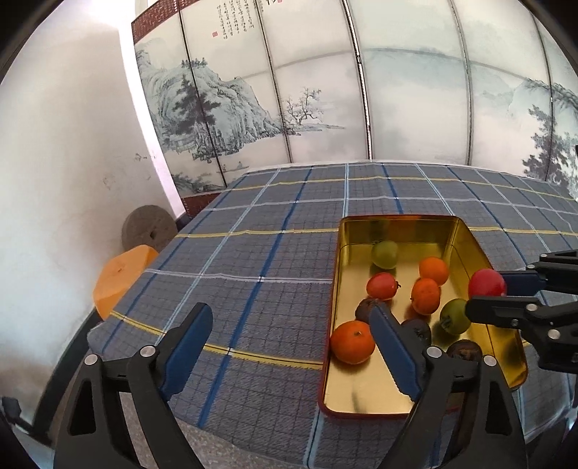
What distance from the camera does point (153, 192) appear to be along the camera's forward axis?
1.46 metres

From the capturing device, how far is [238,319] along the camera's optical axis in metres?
0.24

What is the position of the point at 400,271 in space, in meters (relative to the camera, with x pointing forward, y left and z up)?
(0.252, -0.139, -0.035)

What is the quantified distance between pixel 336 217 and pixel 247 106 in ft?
3.46

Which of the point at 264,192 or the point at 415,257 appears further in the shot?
the point at 264,192

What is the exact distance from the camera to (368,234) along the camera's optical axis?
0.943 feet

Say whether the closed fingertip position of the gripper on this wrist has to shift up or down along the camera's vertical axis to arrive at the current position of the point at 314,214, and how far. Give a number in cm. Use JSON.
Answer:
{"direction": "up", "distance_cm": 9.0}

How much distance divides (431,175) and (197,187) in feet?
4.95

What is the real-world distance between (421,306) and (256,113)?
1243mm

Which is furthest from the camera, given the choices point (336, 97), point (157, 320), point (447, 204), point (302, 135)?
point (302, 135)

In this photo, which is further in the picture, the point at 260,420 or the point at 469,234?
the point at 469,234

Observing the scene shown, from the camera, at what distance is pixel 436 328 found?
0.589 feet

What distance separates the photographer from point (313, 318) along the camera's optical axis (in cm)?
22.8

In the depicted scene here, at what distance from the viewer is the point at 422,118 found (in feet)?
2.30

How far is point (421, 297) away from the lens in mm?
184

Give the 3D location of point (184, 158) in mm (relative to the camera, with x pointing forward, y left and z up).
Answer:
(1380, 758, 616)

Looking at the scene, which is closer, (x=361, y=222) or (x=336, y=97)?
(x=361, y=222)

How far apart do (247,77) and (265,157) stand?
1.667 ft

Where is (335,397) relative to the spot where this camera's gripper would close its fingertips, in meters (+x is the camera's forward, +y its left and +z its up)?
(0.024, -0.039, -0.096)

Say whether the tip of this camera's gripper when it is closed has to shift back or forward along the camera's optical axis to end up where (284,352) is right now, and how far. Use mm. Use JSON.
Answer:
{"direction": "forward", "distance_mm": 70}

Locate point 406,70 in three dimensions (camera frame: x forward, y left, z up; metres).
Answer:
(0.594, -0.469, 0.699)

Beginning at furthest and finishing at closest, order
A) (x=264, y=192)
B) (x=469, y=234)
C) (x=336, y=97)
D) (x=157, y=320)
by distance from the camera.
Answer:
(x=336, y=97)
(x=264, y=192)
(x=157, y=320)
(x=469, y=234)

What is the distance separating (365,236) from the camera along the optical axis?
0.29 metres

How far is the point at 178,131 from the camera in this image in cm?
124.3

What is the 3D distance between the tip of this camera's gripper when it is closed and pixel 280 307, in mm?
124

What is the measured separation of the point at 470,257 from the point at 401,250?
0.329ft

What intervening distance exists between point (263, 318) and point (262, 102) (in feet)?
3.87
